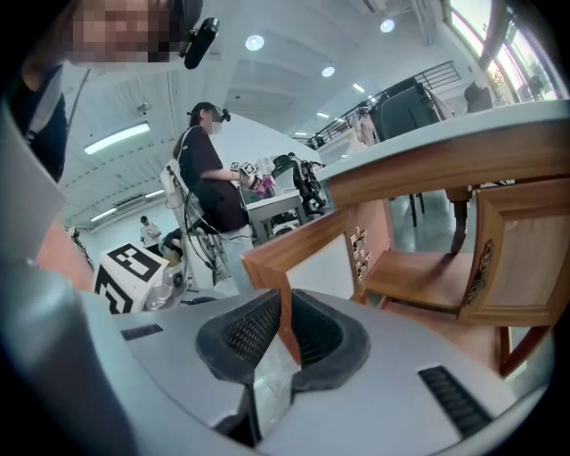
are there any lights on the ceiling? yes, there are several
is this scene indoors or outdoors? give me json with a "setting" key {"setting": "indoors"}
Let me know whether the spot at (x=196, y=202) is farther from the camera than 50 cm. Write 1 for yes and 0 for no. 1
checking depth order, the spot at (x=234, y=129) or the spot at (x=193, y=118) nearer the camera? spot at (x=193, y=118)
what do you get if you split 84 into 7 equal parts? each part would be 12.
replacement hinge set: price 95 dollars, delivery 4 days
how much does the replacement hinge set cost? the hinge set costs 95 dollars.
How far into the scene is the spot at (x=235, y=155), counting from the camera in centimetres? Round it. 307
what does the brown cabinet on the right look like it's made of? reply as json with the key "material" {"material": "wood"}
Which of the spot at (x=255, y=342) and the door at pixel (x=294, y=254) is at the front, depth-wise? spot at (x=255, y=342)
